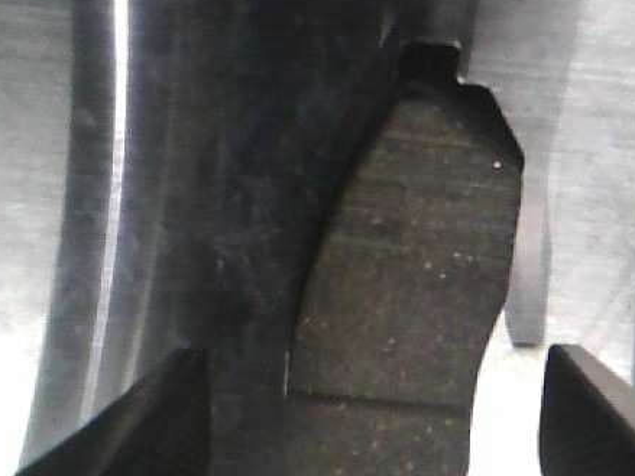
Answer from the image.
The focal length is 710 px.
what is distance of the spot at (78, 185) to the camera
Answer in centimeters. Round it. ~14 cm.
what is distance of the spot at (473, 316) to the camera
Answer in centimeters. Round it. ~12 cm.
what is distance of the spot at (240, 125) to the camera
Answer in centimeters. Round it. ~13 cm.
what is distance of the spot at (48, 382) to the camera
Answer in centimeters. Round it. ~15 cm.
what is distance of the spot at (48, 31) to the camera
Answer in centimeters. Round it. ~13 cm.
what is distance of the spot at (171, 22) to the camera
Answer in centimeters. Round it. ~12 cm.
